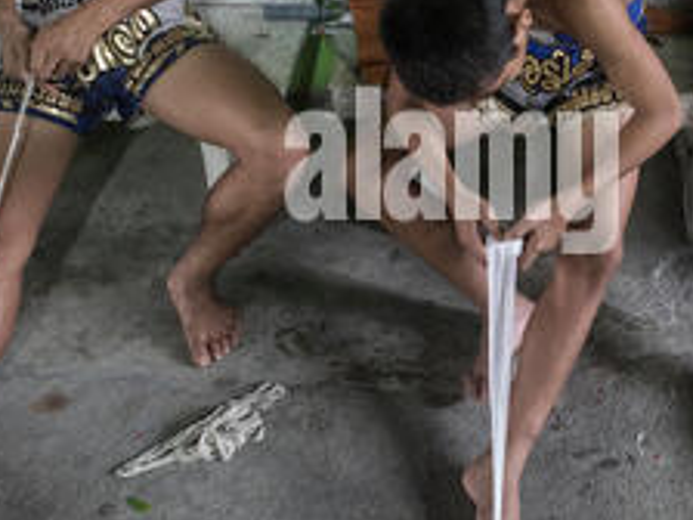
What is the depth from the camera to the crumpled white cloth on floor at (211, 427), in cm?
210.4
